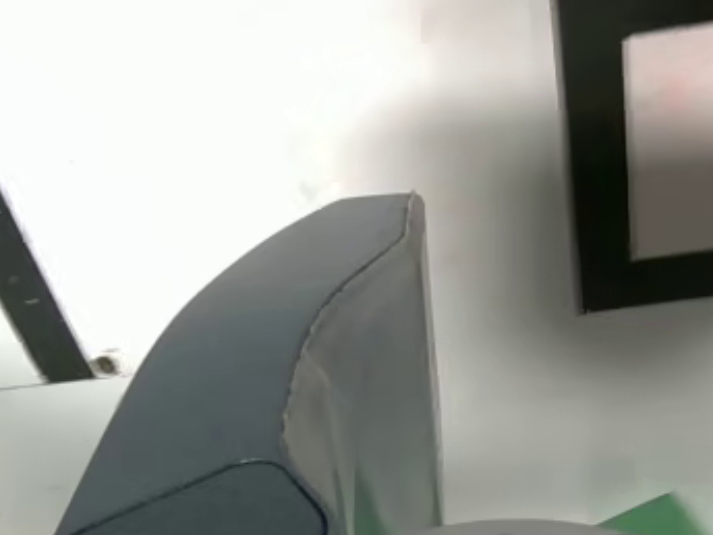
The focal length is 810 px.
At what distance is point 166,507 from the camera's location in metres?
0.07

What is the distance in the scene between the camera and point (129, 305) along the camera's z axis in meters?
0.27

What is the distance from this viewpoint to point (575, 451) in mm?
291

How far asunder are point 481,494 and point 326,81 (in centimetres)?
16.9

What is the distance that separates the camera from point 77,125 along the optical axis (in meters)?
0.24

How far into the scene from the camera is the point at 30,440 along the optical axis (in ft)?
1.03

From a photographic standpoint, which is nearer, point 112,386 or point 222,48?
point 222,48

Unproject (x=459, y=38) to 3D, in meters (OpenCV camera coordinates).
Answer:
(0.028, -0.061, 0.216)

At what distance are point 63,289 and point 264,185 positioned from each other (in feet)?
0.27

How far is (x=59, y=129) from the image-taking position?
242 mm

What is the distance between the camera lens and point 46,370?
0.29m

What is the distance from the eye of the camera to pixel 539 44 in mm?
214

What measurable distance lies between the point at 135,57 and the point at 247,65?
0.102 feet

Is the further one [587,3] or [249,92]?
[249,92]

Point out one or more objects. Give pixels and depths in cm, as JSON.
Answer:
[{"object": "green cube", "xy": [660, 519], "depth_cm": 29.5}]

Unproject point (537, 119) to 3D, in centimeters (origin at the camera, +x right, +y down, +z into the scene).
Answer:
(5.1, -4.2, 22.5)

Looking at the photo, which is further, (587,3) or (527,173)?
(527,173)

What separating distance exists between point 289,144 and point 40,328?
4.49 inches
